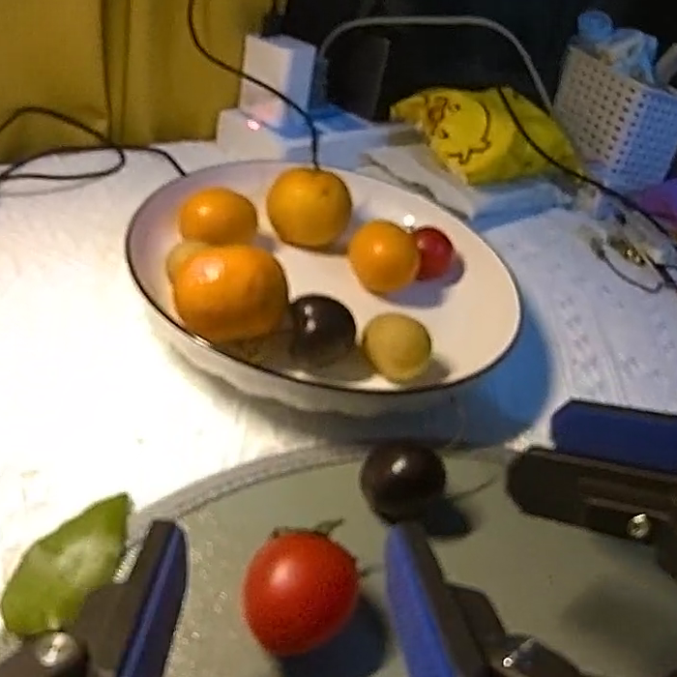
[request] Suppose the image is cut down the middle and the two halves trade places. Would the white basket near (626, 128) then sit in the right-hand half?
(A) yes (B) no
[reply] B
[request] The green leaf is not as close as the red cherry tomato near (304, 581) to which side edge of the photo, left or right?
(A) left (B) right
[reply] B
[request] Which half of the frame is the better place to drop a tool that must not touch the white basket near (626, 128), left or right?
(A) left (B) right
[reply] A
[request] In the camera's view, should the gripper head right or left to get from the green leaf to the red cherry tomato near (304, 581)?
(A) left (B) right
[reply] B
